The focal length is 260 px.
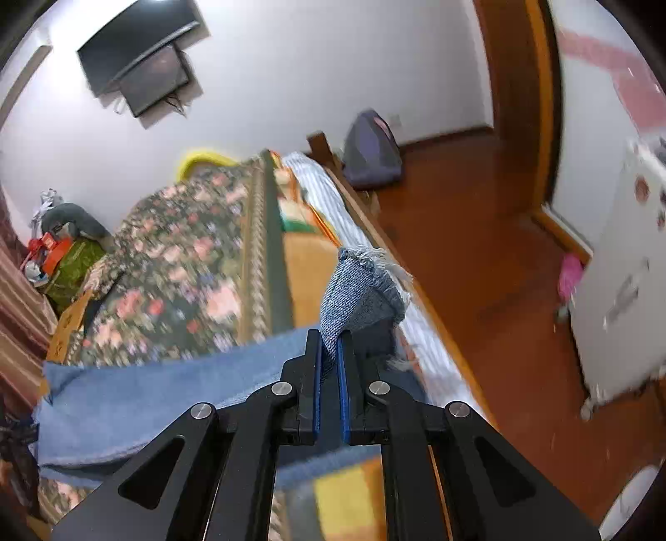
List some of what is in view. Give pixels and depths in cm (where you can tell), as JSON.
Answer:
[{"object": "red-brown wooden floor", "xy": [479, 266], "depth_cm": 86.8}, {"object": "wall-mounted television", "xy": [136, 40]}, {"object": "grey backpack", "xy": [373, 150], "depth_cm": 129.3}]

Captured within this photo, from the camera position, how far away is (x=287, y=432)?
0.064m

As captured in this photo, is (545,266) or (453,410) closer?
(453,410)

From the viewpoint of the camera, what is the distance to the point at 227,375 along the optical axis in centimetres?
23.8

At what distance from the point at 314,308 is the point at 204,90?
1.466 metres

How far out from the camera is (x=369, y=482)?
153 mm

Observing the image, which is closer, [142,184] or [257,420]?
[257,420]

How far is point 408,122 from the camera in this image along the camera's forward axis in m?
1.455

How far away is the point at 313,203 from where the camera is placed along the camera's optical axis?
0.542m

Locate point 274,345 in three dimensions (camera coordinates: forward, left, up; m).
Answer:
(0.260, 0.054, -0.073)

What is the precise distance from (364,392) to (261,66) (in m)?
1.573

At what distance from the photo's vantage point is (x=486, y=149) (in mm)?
1404

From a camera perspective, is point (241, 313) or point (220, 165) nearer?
point (241, 313)

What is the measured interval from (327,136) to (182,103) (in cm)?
91.8

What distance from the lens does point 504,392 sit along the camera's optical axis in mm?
565

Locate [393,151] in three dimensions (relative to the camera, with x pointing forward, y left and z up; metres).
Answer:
(1.318, -0.388, 0.713)

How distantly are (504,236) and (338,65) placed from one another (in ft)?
4.189

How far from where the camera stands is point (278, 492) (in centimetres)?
15.2
